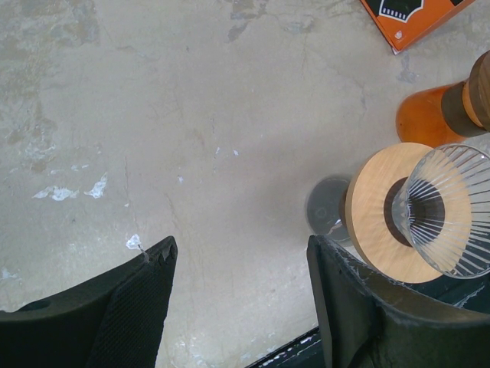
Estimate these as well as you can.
1. What is the separation between the fingertips and the box located at column 406, row 18?
405 mm
